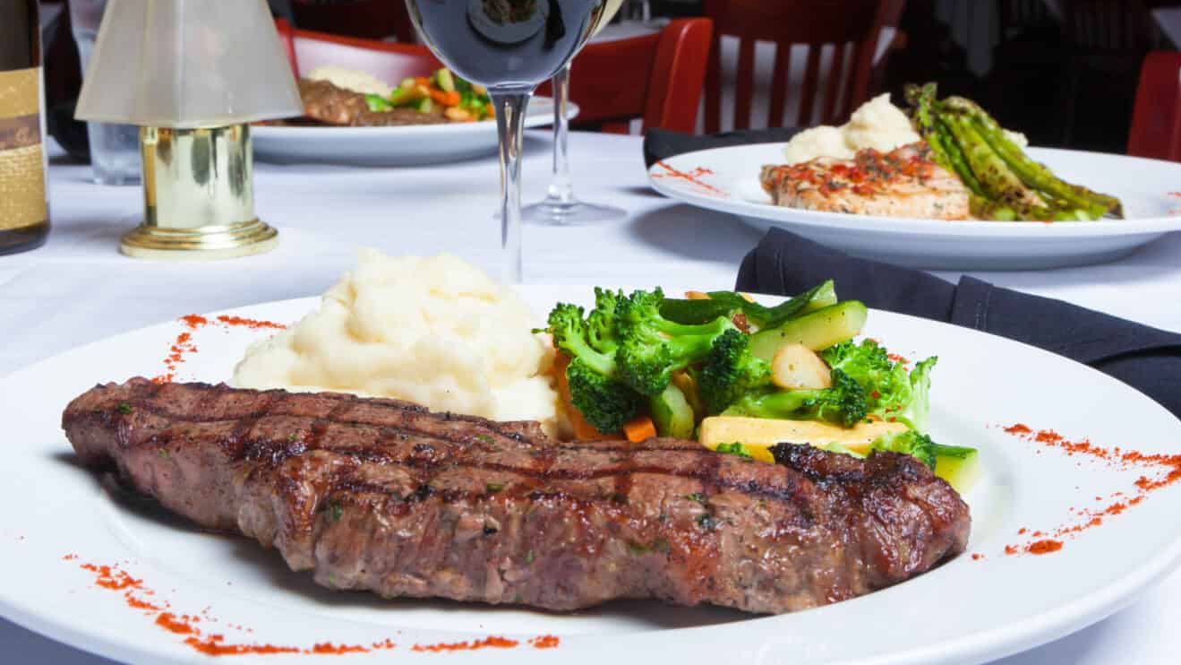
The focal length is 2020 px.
Tell me the distance from the viewpoint to the grilled steak near (518, 500). (in cm) Digits only.
54

please estimate depth for the second wine glass near (560, 83)
(in cm) Digits only.
102

Could you estimate how far the white dinner plate near (982, 240) is from the camera? (in cm) Digits only.
82

From the camera, how far is the spot at (146, 360)? (in cm) Digits only.
66

